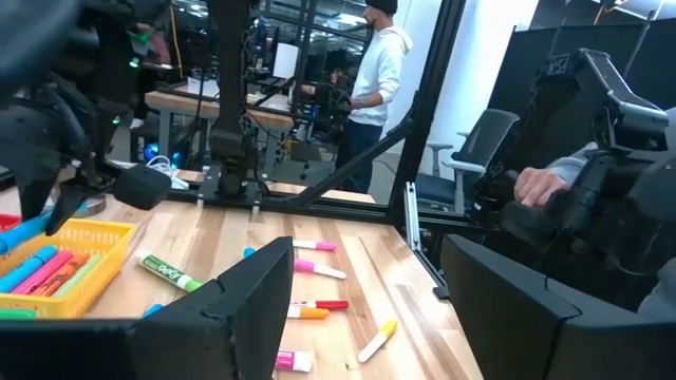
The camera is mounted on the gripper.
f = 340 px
> If the arm adds an item to the right end of the row formed by the green-capped marker located at (153, 264) and the pink marker located at (34, 281), which one does it go next to, the green-capped marker located at (153, 264) or the pink marker located at (34, 281)?
the green-capped marker
> If the pink marker located at (34, 281) and the green-capped marker located at (153, 264) got mixed up and traded places, where would the green-capped marker located at (153, 264) sit relative to the pink marker located at (34, 281) afterward, right or left?
left
